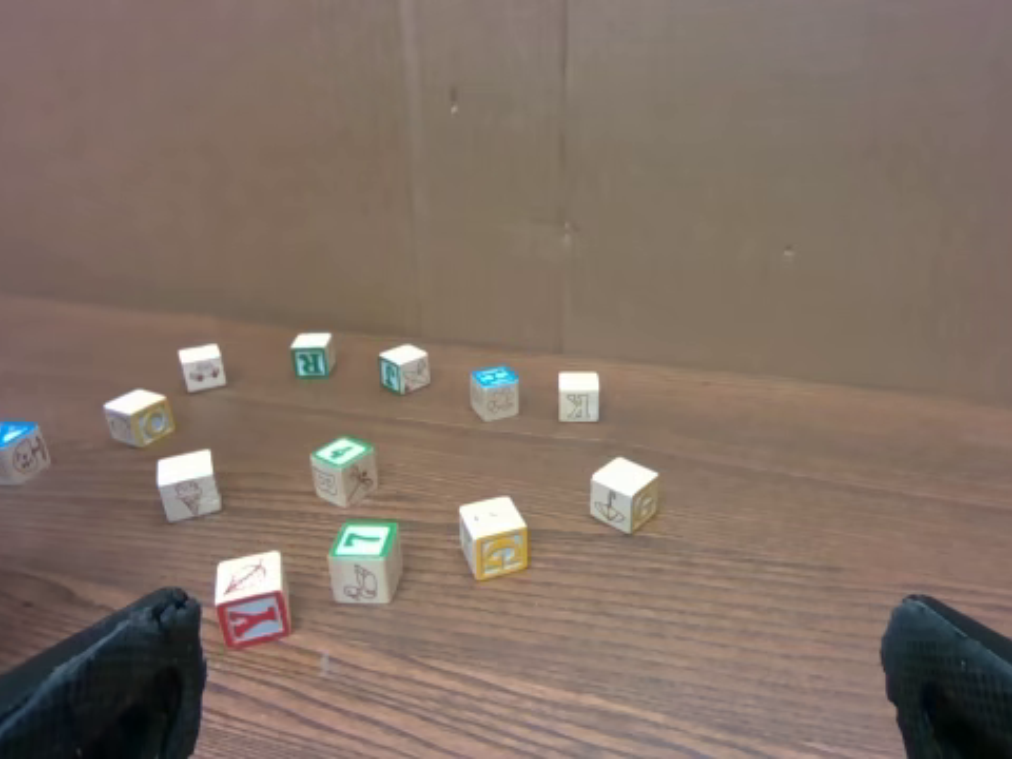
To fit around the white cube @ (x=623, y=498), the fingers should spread 4.2 cm.
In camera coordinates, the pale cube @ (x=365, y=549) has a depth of 34.6 cm.
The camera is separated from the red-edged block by 32.2 cm.
